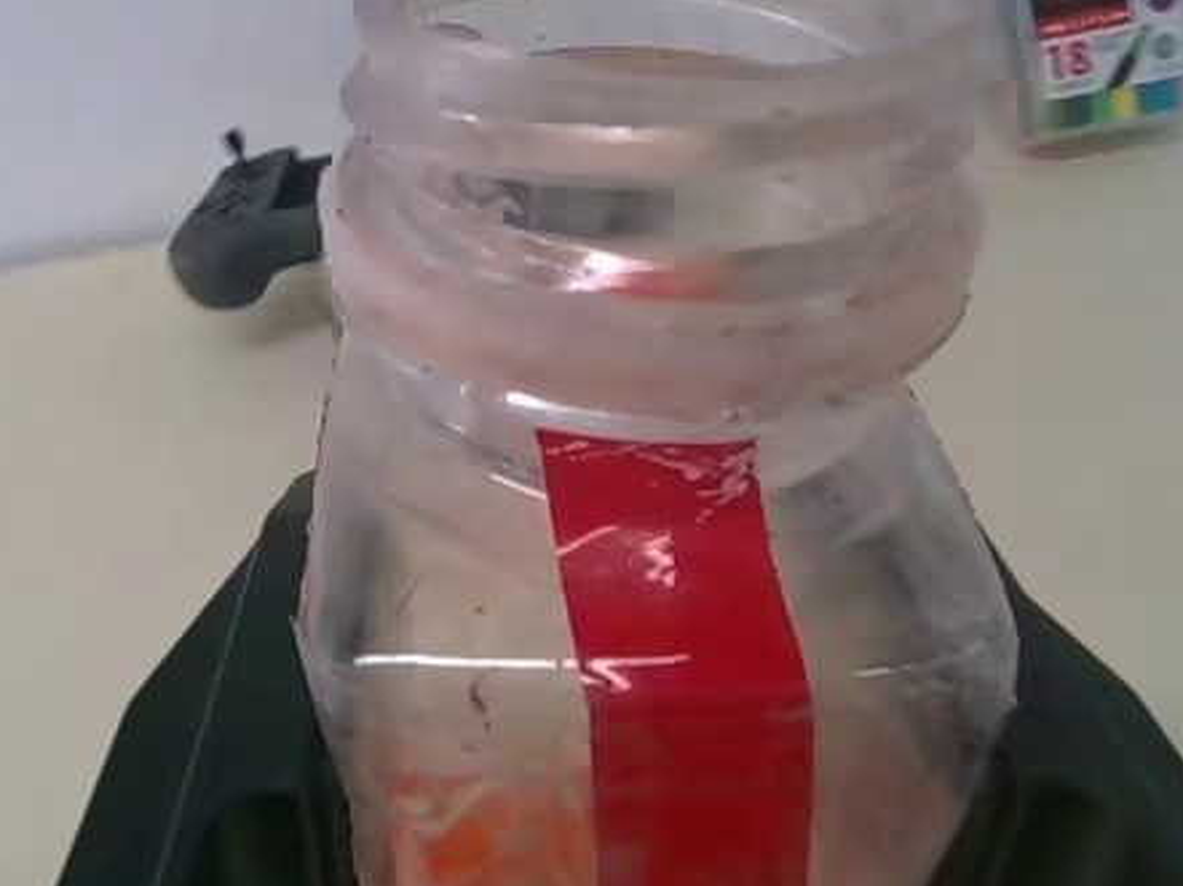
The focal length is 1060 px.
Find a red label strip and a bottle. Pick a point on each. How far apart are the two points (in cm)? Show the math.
Red label strip: pixel (659, 793), depth: about 6.0 cm
Bottle: pixel (678, 721), depth: about 5.8 cm
Gap in the image plane: about 0.5 cm
Depth gap = 6.0 - 5.8 = 0.2 cm
Straight-line distance = sqrt(gap in the image plane^2 + depth gap^2) = sqrt(0.5^2 + 0.2^2) = 0.5 cm
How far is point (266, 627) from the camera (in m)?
0.068
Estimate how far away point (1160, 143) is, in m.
0.470
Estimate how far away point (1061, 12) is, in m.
0.464
